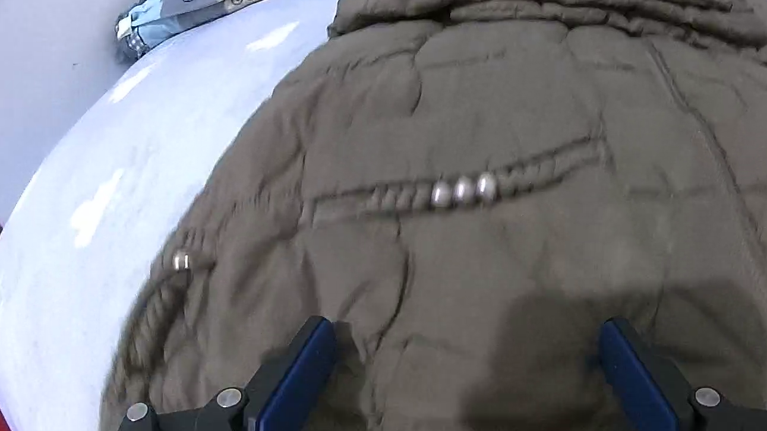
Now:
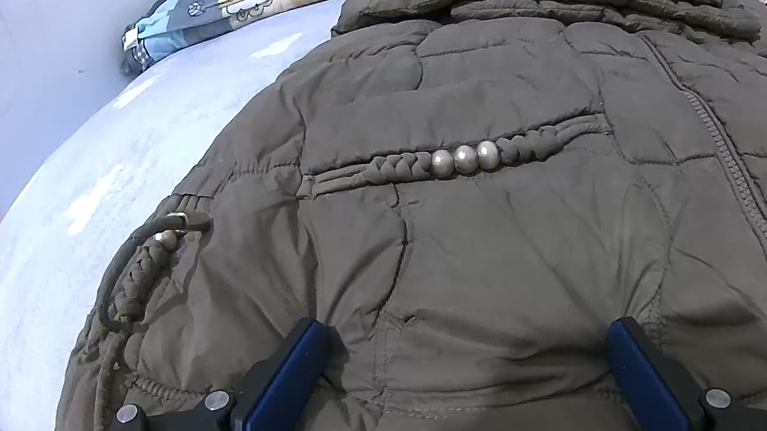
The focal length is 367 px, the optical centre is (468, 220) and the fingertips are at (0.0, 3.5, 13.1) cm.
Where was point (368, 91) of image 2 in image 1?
[366, 110]
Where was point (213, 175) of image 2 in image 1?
[216, 209]
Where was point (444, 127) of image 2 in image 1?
[443, 160]
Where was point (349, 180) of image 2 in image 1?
[349, 212]
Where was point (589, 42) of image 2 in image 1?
[592, 52]
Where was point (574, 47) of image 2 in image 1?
[577, 58]
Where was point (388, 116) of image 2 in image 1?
[387, 143]
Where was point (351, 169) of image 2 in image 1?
[351, 199]
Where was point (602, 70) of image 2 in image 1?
[603, 90]
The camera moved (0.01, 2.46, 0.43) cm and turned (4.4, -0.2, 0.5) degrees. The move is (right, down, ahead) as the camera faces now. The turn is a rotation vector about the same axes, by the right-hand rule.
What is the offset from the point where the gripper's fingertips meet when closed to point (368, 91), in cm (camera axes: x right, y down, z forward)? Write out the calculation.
Match in image 1: (366, 110)
Lens distortion: small
Without the rotation = (366, 110) rotated by (-4.4, 0.2, -0.5) degrees = (369, 141)
Shift in y = 141 - 91 = 50 px
Pixels from centre = 141 - 220 = -79 px
Depth = (focal length * move down - pixels from centre * move ahead) / shift = (367 * 2.46 - (-79) * 0.43) / 50 = (902.82 - (-33.97)) / 50 = 936.79 / 50 = 18.7 cm
Right of the camera ~ -5.5 cm
Down from the camera ~ -7.1 cm
Offset = (right, down, depth) - fingertips = (-5.5, -7.1, 18.7) - (0.0, 3.5, 13.1) = (-5.5, -10.6, 5.6) cm
Between the fingers? no
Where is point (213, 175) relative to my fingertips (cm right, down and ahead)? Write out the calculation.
Match in image 1: (216, 209)
Lens distortion: too large to triangulate
Depth by eye ~ 13.9 cm
Right of the camera ~ -11.9 cm
Down from the camera ~ -2.1 cm
Offset = (right, down, depth) - fingertips = (-11.9, -2.1, 13.9) - (0.0, 3.5, 13.1) = (-11.9, -5.6, 0.8) cm
Between the fingers? no
